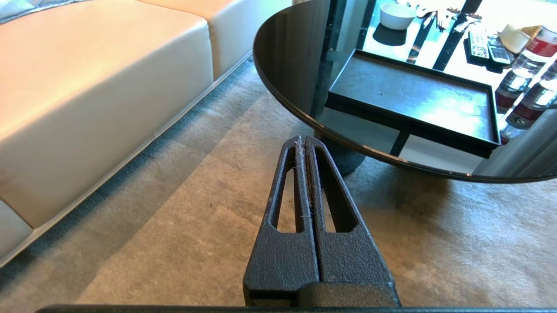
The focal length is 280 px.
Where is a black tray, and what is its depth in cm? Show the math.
Position in the image: (434, 104)
Endpoints: (339, 74), (496, 124)
Span in the image = √((496 - 339)² + (124 - 74)²) = 165 px
Real span ≈ 36.2 cm
Depth = focal length × real span / span in the image = 280 × 36.2 / 165 = 61.4 cm
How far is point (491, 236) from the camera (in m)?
0.930
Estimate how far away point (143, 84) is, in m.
0.824
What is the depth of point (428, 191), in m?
1.047
